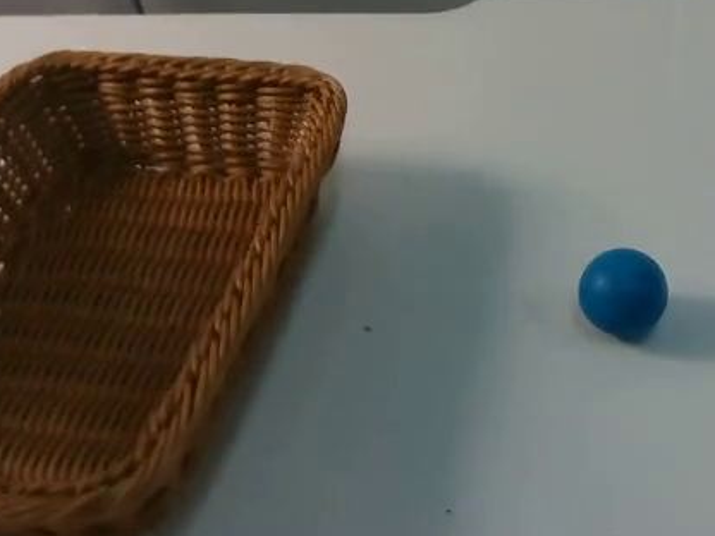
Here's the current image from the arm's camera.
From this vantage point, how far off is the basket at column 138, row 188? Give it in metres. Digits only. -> 0.601
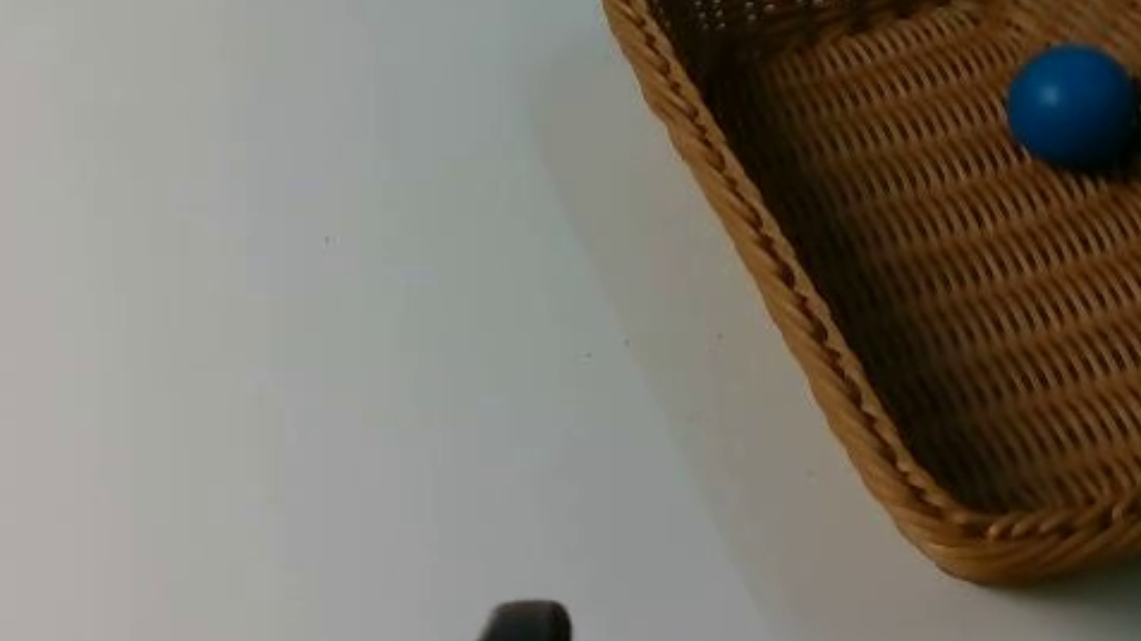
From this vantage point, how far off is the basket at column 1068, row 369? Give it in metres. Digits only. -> 0.487
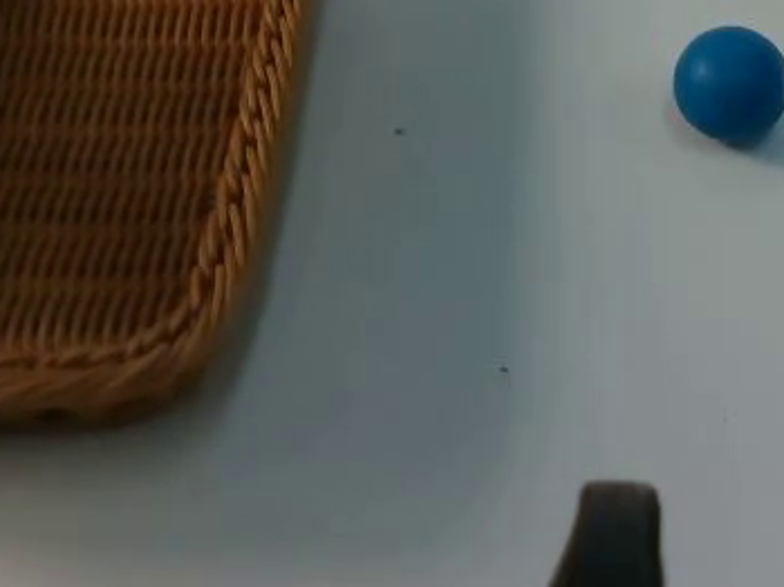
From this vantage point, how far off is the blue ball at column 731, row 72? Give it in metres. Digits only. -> 0.500
